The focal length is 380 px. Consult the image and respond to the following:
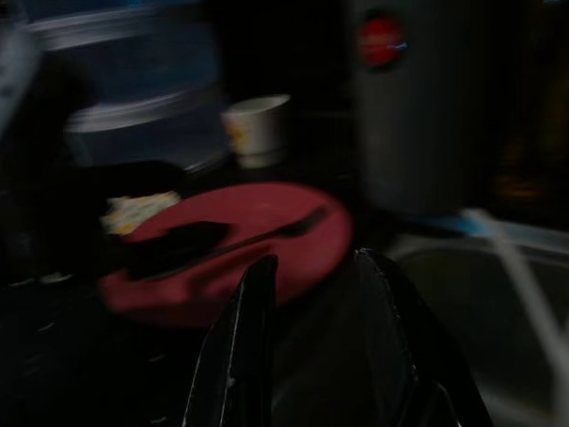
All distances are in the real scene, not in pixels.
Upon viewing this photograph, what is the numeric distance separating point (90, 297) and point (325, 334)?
7.65 inches

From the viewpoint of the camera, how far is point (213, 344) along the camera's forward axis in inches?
2.85

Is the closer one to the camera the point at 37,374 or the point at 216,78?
the point at 37,374

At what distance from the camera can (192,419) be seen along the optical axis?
61 millimetres

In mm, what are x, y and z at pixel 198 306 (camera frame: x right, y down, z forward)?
(-64, 69, 284)

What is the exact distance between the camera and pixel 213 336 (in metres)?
0.075

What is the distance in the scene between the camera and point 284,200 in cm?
39.9

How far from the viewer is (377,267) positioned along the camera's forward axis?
0.301 feet

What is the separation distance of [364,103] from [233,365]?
0.315 meters

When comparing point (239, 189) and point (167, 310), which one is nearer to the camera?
point (167, 310)

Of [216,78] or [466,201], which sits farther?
[216,78]

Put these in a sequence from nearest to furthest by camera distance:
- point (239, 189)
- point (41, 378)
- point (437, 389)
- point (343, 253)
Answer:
1. point (437, 389)
2. point (41, 378)
3. point (343, 253)
4. point (239, 189)

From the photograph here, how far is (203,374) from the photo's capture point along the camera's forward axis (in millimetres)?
67

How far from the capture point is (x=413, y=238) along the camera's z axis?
34.5 cm

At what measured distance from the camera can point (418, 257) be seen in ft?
1.083

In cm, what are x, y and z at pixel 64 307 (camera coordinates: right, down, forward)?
(-17.9, 7.6, 30.8)

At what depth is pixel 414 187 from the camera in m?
0.348

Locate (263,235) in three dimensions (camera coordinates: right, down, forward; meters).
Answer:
(-0.020, 0.021, 0.361)

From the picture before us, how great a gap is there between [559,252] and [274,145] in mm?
343

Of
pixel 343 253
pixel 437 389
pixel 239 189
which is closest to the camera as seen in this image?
pixel 437 389

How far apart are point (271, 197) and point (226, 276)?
0.404ft

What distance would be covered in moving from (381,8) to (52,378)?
13.76 inches

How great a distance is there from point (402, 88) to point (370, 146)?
0.215ft
